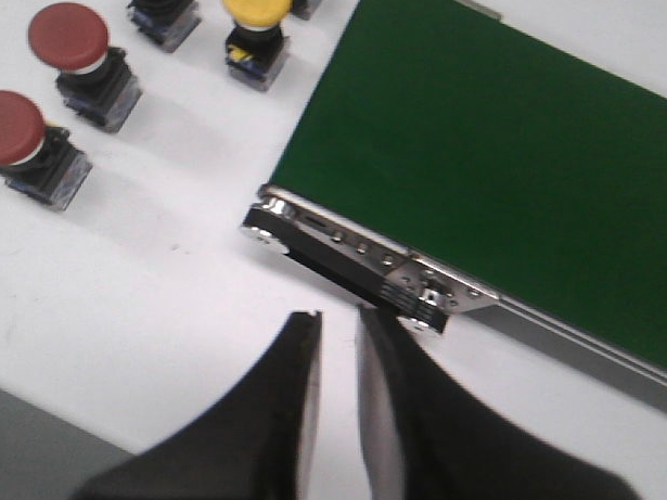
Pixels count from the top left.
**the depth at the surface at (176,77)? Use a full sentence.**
The depth of the surface at (176,77) is 0.343 meters.

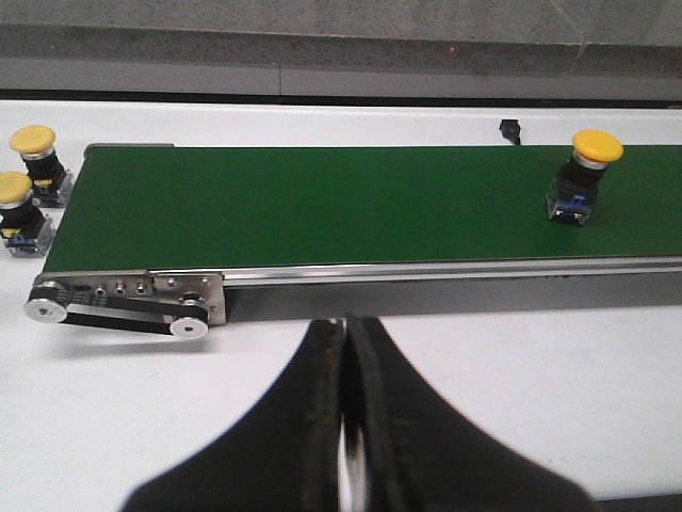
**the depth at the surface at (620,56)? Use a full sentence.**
The depth of the surface at (620,56) is 0.655 meters.

